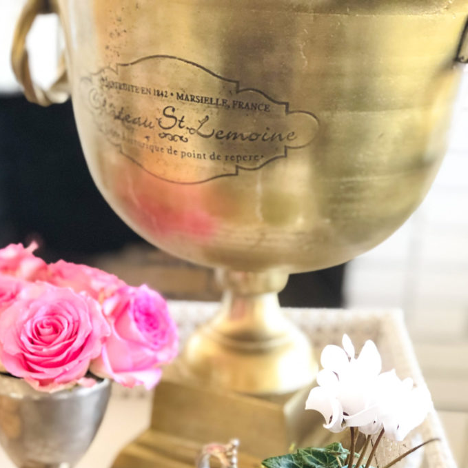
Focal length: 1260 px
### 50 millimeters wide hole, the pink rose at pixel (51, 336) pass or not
no

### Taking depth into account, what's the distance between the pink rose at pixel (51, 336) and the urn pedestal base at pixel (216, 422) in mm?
154 millimeters

